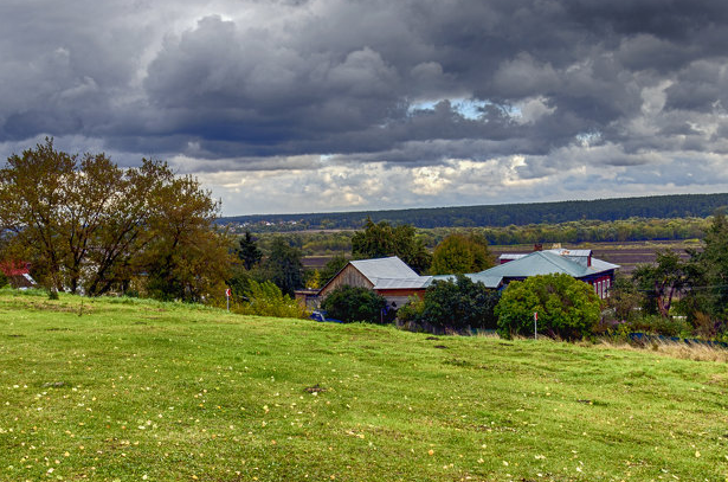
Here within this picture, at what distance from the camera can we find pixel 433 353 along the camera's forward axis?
22.2 metres

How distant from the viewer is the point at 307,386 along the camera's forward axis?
15.5 metres

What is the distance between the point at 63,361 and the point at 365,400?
6.99 metres

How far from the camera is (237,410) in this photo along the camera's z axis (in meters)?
13.0

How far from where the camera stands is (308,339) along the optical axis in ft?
77.4

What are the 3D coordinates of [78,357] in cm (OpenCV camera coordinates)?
(-679, 276, 1676)

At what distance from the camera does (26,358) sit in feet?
53.1

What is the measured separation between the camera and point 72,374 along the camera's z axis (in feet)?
48.1

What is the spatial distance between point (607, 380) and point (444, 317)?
194 feet

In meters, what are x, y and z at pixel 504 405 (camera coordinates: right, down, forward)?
(2.79, 3.34, 15.03)

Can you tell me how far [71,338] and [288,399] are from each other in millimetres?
8637

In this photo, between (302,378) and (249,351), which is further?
(249,351)

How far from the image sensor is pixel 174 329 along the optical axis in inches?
912

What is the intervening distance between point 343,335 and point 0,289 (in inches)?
751

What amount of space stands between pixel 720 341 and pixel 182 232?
149ft

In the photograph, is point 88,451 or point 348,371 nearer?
point 88,451

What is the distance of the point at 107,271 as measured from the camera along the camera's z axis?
4958cm

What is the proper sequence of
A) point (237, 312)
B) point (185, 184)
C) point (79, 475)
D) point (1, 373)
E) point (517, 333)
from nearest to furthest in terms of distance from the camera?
1. point (79, 475)
2. point (1, 373)
3. point (237, 312)
4. point (185, 184)
5. point (517, 333)

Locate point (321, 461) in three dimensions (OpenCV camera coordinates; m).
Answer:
(-0.63, 3.13, 10.29)

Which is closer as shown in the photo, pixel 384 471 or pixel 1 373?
pixel 384 471

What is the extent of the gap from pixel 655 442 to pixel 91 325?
17336mm

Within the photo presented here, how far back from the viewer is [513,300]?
70.1 meters

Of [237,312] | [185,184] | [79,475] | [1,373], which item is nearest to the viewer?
[79,475]
